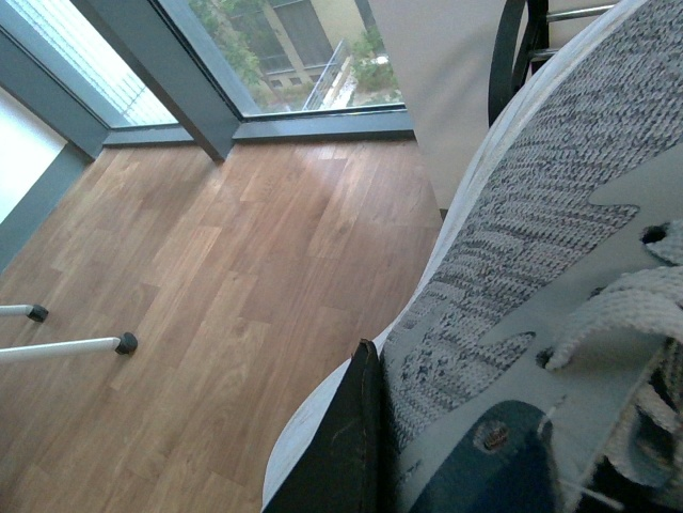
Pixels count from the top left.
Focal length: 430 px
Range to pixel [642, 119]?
8.1 cm
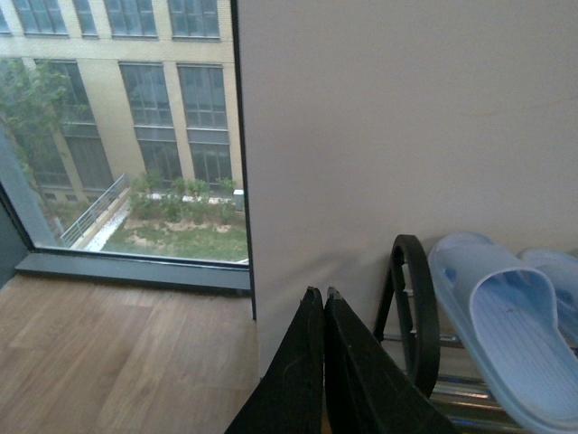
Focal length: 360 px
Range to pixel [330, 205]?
44.7 cm
